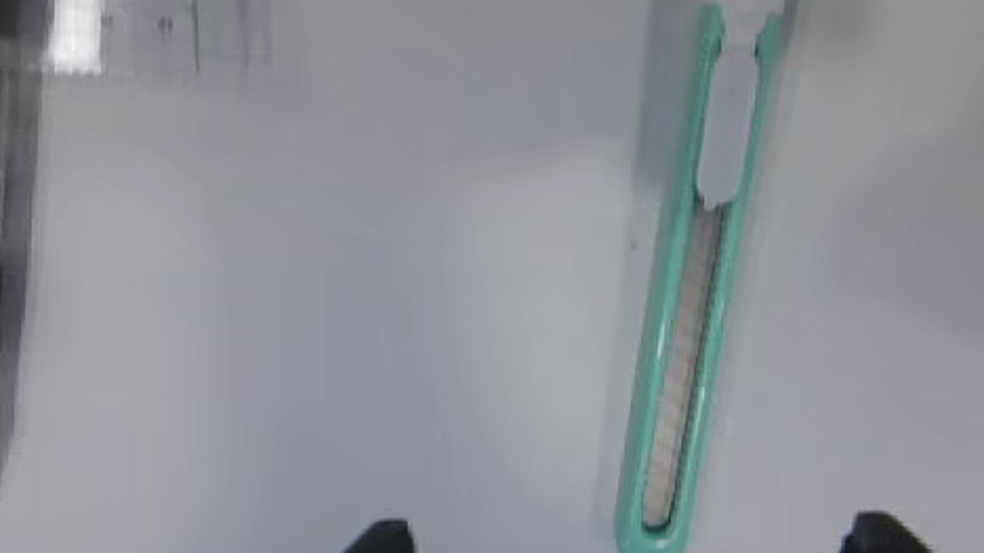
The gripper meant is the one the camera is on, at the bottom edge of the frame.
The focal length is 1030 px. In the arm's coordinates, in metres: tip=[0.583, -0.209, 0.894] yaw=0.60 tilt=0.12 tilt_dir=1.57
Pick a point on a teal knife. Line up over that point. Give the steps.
Teal knife: at (684, 308)
Where the gripper would land: (582, 300)
Offset right in the image ≈ 0.021 m
Offset up in the image ≈ -0.001 m
Image right, in the arm's axes = (cos(yaw), sin(yaw)) = (cos(0.60), sin(0.60)) = (0.825, 0.565)
Image up, in the arm's axes = (-sin(yaw), cos(yaw)) = (-0.565, 0.825)
Move = offset right × image right + offset up × image up = 0.021 × (0.825, 0.565) + (-0.001) × (-0.565, 0.825) = (0.018, 0.011) m
Target = tip + move = (0.583, -0.209) + (0.018, 0.011) = (0.601, -0.198) m
Length of the move = √(0.018² + 0.011²) = 0.021 m
Already lined up (within 0.02 m)? 0.021 ≥ 0.02, so no
